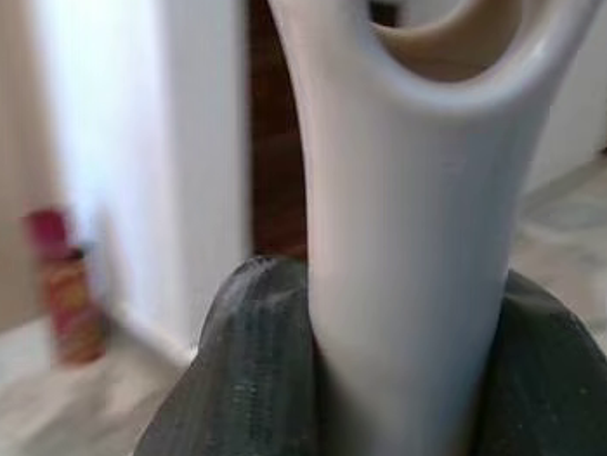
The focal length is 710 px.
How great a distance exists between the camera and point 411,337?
68mm

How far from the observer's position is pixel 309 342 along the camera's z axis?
0.070 m

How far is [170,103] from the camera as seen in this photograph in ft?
3.330

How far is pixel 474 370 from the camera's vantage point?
0.072 m

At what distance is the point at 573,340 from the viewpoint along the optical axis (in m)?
0.073

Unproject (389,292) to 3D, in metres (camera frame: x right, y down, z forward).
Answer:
(0.008, 0.006, 0.066)

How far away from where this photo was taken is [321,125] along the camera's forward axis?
0.206 ft

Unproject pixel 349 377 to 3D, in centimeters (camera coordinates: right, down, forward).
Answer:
(0.5, 1.5, 7.2)

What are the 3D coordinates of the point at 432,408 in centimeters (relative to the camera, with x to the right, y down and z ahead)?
(1.3, 1.9, 7.2)

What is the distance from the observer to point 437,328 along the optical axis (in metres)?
0.067

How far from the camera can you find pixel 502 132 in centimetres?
6.1

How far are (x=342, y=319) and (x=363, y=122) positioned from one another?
20 mm

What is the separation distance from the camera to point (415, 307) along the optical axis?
6.6 cm
